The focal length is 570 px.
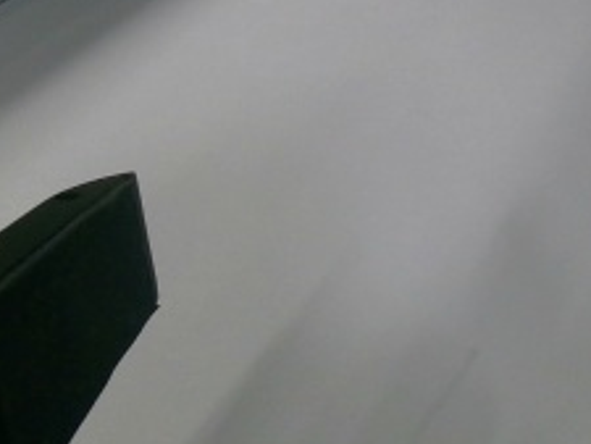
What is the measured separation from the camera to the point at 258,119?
171mm

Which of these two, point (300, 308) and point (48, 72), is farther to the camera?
point (48, 72)

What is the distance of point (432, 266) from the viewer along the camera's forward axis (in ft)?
0.463

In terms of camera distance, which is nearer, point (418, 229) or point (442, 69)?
point (418, 229)

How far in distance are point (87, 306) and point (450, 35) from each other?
0.145 metres

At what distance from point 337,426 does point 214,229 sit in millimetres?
60

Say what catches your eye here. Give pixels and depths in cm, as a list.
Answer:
- white mat [413, 95]: 16.9 cm

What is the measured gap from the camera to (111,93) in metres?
0.183

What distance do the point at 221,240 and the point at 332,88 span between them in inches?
2.32

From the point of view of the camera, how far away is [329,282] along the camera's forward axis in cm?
14.3

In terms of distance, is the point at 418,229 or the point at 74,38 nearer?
the point at 418,229

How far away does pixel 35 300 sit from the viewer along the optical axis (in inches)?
2.94

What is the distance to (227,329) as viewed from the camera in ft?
0.460

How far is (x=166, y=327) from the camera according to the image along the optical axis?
14.3cm

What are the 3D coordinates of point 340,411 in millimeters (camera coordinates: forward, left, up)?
(127, -10, -42)

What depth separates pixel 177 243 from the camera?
0.154 m

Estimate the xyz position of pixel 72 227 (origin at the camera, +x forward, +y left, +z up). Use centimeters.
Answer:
(8.2, 2.9, -0.1)

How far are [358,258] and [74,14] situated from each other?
133 mm
